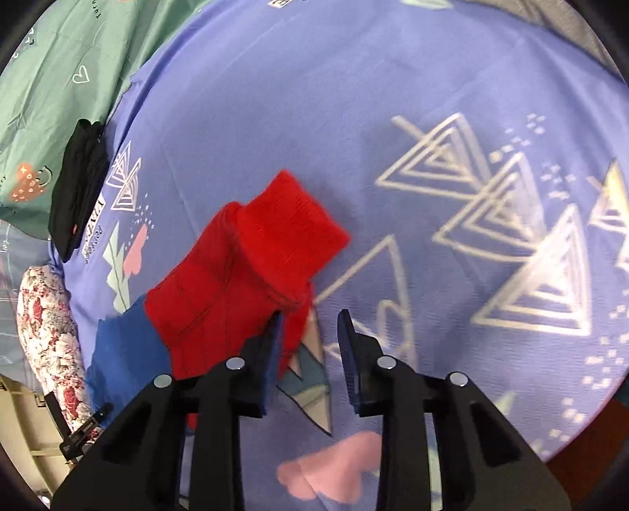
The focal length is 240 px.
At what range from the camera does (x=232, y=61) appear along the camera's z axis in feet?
0.712

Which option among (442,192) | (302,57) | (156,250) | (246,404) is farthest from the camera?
(156,250)

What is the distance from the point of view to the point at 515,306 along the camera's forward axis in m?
0.108

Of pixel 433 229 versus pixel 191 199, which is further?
pixel 191 199

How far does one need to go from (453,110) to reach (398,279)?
144 millimetres

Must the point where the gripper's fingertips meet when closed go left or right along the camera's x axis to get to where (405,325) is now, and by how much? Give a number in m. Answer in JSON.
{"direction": "right", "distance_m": 0.058}

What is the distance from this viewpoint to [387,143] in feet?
0.534

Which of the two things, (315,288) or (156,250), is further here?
(156,250)

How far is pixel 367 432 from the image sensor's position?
5.27 inches

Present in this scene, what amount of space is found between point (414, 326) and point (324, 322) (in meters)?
0.061

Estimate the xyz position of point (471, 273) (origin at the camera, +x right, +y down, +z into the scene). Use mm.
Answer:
(100, 9, 127)

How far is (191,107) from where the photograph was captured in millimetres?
235

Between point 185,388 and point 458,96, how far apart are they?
0.847ft

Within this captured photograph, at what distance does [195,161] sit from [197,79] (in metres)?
0.147

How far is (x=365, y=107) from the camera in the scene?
0.172 metres

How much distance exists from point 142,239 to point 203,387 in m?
0.271

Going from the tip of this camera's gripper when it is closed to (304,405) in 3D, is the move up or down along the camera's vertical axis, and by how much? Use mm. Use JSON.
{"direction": "down", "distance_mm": 74}

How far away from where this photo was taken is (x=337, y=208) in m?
0.173

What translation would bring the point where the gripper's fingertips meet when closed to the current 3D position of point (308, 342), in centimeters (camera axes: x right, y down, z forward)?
(-0.3, 2.4, 3.8)

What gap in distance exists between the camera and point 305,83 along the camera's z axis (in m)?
0.191

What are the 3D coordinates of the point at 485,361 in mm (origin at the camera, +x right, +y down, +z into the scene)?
(107, 63, 111)

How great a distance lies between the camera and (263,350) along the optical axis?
3.44 inches

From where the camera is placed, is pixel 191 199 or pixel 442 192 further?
pixel 191 199

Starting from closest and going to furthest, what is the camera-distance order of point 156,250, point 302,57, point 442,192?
1. point 442,192
2. point 302,57
3. point 156,250

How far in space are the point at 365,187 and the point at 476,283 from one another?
3.96 inches

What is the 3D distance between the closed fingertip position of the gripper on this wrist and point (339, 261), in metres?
0.054

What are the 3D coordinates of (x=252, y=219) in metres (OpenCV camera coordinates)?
(-0.042, -0.028, 0.165)
